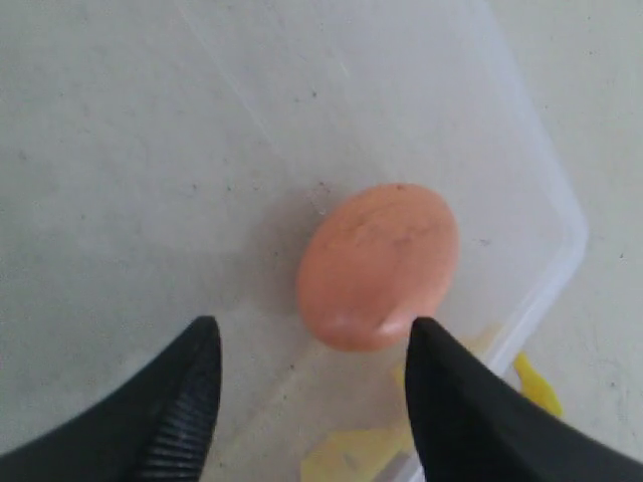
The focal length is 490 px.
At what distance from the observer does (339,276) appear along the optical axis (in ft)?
0.465

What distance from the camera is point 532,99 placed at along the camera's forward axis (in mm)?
236

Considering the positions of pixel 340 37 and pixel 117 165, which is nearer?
pixel 117 165

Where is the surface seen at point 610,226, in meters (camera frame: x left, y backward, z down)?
(-0.158, -0.272, 0.003)

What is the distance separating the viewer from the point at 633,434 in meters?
0.290

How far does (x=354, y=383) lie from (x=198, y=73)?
0.122 m

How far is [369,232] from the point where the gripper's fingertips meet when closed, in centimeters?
3.8

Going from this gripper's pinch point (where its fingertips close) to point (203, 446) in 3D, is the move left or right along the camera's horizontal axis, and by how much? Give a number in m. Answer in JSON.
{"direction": "left", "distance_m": 0.023}

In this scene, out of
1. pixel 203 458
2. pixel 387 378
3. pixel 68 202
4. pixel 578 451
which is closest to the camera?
pixel 578 451

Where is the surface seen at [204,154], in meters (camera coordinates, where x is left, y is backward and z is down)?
(0.036, -0.154, -0.021)

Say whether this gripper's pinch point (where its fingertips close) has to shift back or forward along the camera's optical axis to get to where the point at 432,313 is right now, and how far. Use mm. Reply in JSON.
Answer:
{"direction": "forward", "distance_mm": 26}

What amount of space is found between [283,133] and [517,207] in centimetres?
12.5

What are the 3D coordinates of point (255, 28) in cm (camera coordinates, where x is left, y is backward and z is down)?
(2.1, -16.1, -6.2)

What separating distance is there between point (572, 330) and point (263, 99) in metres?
0.200

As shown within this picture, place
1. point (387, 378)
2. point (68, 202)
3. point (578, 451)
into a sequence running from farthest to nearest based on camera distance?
1. point (387, 378)
2. point (68, 202)
3. point (578, 451)

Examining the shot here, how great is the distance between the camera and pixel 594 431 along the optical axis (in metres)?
0.269

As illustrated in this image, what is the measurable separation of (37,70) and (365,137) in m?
0.106

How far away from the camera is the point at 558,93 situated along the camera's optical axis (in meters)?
0.245

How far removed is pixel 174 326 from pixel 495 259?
14.5 centimetres

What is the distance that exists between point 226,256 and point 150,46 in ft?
0.218

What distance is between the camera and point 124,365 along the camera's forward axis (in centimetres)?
14.4

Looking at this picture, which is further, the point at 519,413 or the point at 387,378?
the point at 387,378

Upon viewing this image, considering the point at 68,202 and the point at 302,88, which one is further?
the point at 302,88

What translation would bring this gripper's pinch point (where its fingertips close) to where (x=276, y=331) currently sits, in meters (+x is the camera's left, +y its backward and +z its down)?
(0.014, -0.049, 0.006)

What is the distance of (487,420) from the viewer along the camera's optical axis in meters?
0.076

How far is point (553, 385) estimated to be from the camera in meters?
0.249

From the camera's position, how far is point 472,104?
0.215 meters
